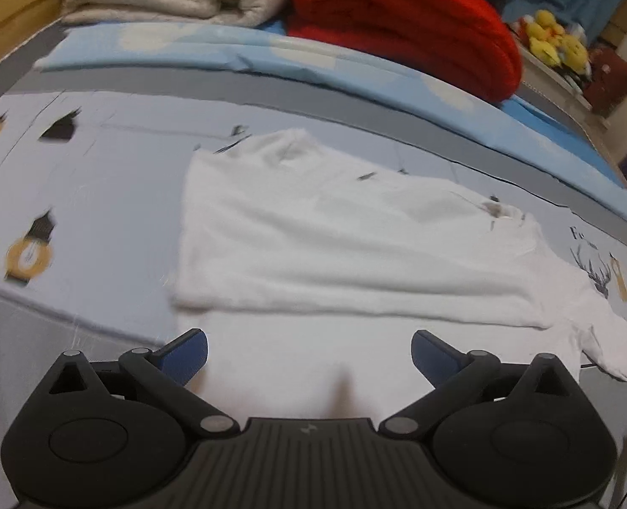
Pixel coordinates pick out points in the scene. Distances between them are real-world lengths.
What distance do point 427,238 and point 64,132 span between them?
45.7 cm

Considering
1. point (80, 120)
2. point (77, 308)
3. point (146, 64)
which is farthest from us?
point (146, 64)

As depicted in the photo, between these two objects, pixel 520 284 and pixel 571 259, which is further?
pixel 571 259

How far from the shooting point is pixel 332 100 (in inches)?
17.23

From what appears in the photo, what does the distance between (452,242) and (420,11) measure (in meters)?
0.482

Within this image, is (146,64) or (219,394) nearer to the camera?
(219,394)

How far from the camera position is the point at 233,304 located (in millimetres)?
238

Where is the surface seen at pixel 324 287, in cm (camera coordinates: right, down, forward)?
(0.9, 2.6, 25.5)

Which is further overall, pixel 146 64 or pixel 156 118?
pixel 146 64

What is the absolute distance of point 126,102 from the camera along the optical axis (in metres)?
0.333

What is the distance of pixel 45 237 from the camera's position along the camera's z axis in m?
0.218

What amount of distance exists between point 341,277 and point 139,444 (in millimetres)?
222

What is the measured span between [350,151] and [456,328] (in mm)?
243

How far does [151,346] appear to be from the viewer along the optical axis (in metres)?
0.208

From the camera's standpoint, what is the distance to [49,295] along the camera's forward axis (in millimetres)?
196

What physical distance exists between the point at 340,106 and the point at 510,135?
404 mm

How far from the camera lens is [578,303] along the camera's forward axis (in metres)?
0.365

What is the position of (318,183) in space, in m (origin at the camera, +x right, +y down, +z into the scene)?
(0.005, -0.070, 0.309)

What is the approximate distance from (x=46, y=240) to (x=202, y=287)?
0.170 m

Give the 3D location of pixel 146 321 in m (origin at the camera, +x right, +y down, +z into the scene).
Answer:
(-0.129, 0.052, 0.215)

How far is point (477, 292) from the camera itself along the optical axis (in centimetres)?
29.5

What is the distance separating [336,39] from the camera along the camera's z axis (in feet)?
1.750

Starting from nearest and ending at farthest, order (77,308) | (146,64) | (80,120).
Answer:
(77,308)
(80,120)
(146,64)
